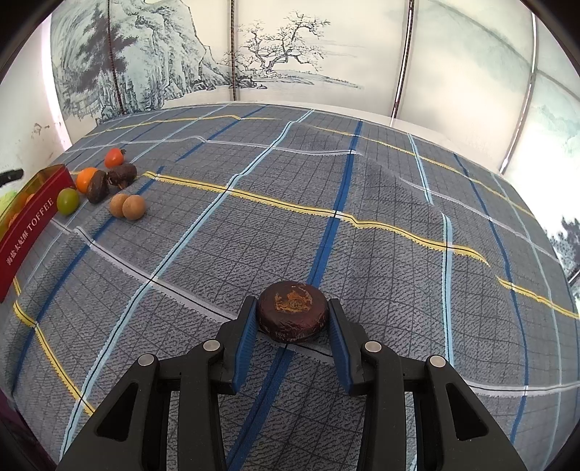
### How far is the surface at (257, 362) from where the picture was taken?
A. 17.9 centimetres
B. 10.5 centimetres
B.

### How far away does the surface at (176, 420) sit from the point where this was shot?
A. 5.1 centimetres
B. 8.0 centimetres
B.

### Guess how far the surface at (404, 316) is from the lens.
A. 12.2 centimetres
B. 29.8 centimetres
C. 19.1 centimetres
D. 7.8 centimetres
A.

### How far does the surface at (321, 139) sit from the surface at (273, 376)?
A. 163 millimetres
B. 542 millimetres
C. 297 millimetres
C.

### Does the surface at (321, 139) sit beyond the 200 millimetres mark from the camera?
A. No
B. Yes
B.

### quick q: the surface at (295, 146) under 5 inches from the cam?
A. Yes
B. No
B.

